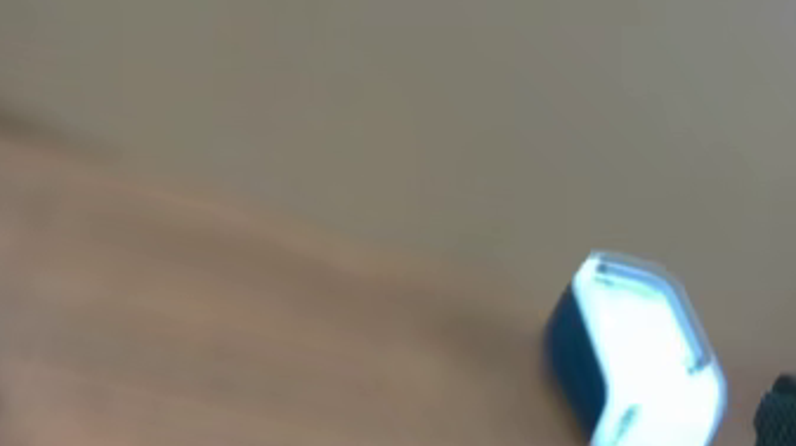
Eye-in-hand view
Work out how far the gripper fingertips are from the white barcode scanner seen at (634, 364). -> The white barcode scanner seen at (634, 364) lies roughly 44.4 centimeters from the fingertips.
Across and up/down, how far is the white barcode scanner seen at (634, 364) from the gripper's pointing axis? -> To line the gripper up with the white barcode scanner seen at (634, 364) in its own frame, it should move 17.3 centimeters right and 26.7 centimeters down.
